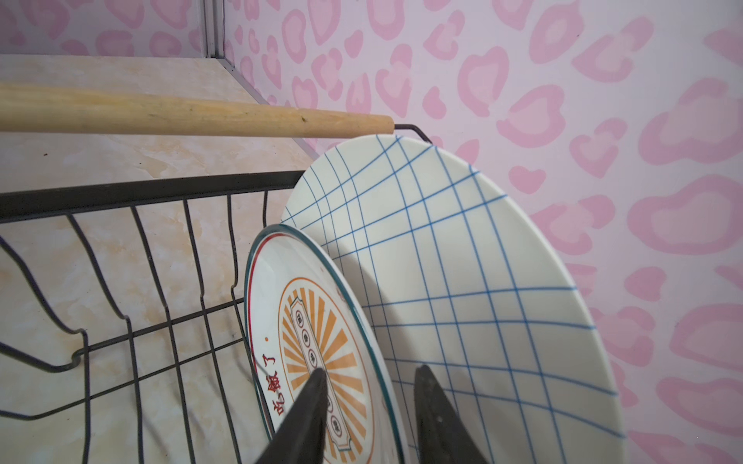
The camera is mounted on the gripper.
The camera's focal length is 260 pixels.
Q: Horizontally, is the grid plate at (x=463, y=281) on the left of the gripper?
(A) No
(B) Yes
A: A
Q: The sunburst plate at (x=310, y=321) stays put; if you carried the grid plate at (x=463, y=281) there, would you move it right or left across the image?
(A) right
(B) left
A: B
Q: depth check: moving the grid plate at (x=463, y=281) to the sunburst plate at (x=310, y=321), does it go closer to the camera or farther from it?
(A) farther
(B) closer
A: A
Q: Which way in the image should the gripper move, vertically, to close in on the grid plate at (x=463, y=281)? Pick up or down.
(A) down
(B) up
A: B
